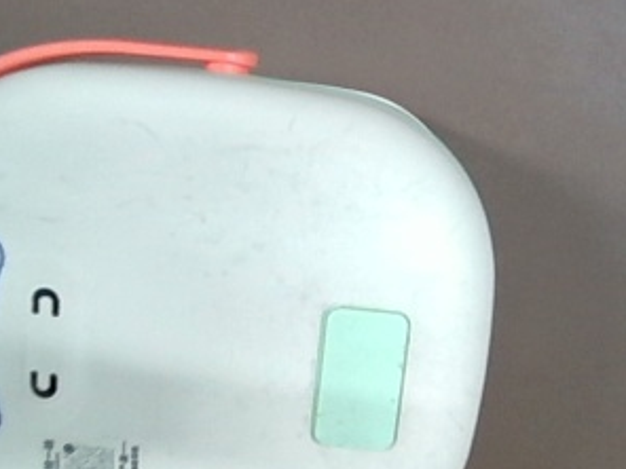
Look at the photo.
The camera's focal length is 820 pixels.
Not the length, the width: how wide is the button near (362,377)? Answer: 1.0 inches
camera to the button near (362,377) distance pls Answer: 9.6 inches
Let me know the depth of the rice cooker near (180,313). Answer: 9.3 inches
